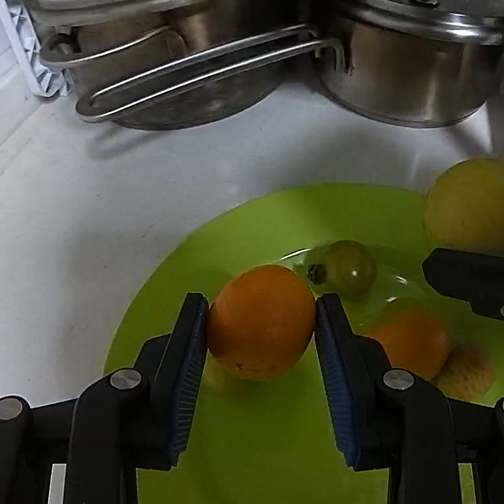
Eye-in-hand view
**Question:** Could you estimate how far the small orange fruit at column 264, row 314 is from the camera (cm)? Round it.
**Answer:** I'd estimate 10 centimetres.

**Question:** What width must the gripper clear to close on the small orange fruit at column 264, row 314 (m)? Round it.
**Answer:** Probably around 0.03 metres.

